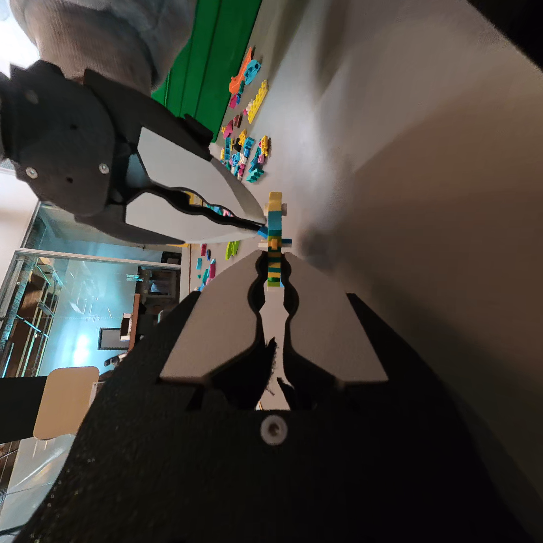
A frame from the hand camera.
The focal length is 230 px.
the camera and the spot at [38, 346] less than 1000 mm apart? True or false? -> False.
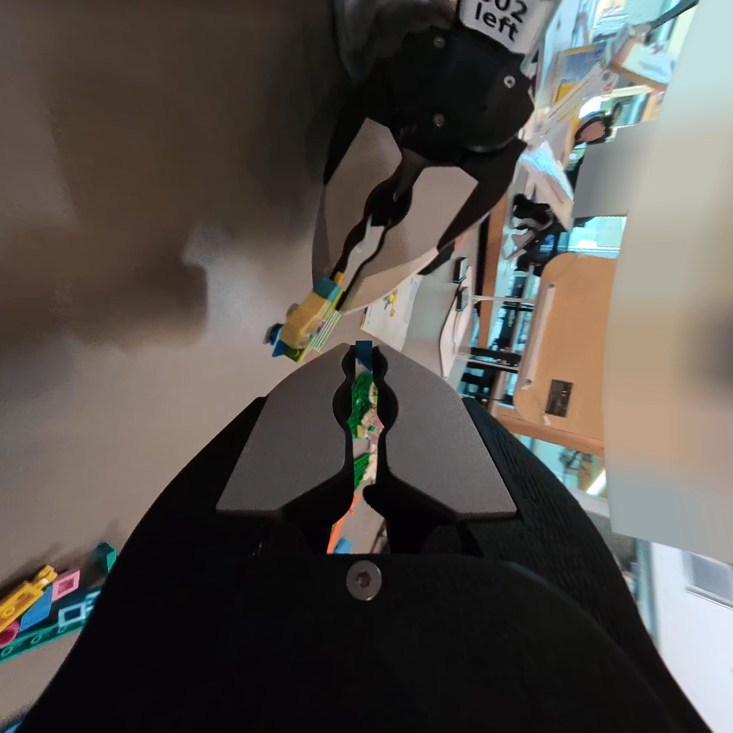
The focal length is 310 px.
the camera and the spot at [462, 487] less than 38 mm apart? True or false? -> False.
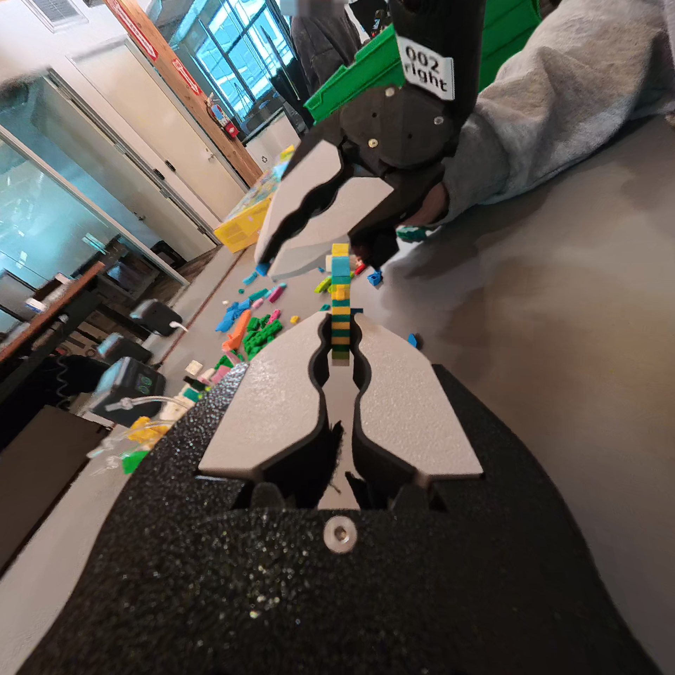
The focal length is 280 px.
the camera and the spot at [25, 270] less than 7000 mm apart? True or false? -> True.
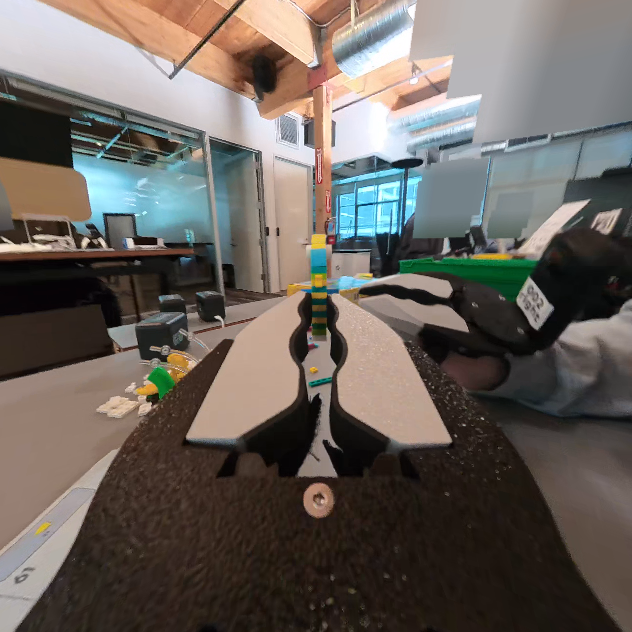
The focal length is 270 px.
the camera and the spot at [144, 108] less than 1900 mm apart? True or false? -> False.
